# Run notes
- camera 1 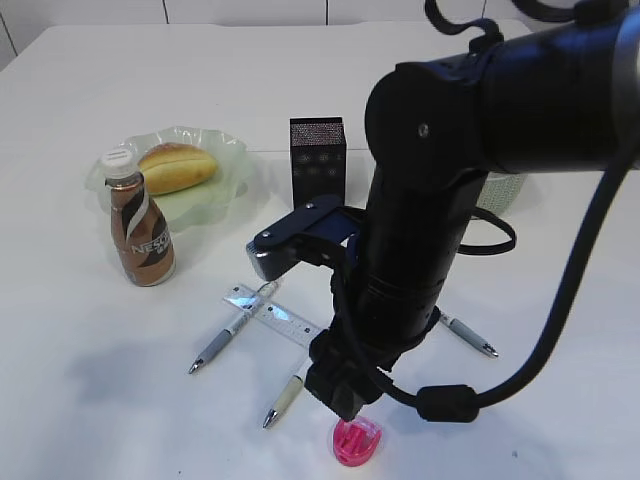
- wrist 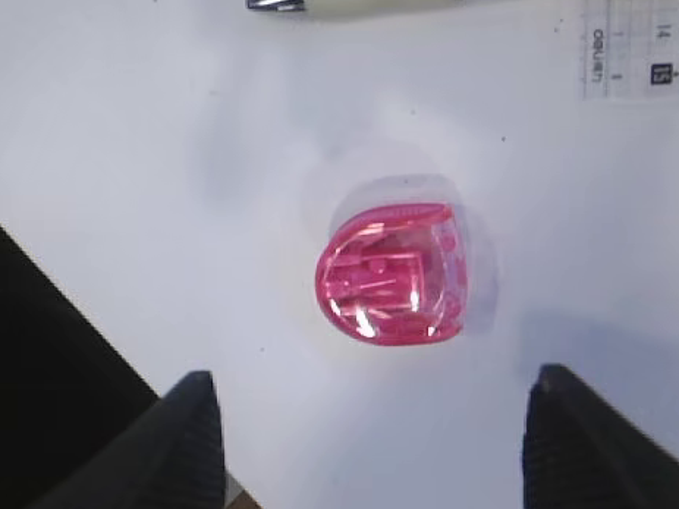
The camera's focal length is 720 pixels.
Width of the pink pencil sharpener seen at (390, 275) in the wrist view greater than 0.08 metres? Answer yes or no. no
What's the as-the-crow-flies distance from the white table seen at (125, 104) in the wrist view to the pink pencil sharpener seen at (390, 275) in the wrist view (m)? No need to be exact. around 0.09 metres
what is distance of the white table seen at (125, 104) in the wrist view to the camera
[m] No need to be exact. around 0.21 metres
